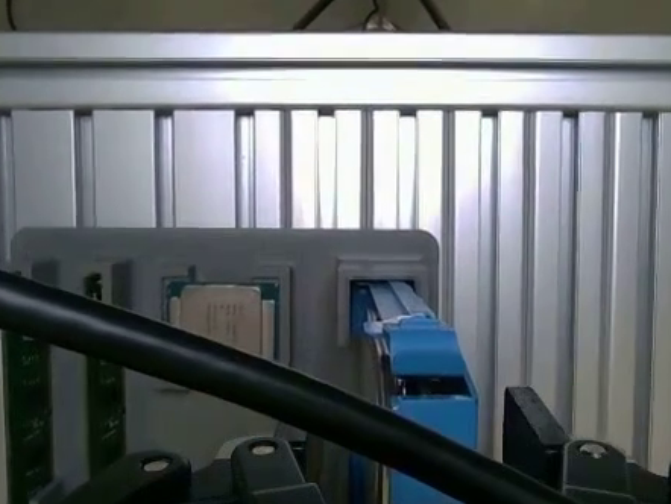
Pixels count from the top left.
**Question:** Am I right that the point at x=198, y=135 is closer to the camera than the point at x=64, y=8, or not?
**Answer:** yes

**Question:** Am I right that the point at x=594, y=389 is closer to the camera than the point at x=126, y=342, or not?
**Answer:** no

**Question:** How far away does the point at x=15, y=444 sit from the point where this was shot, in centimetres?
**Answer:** approximately 27.7 cm

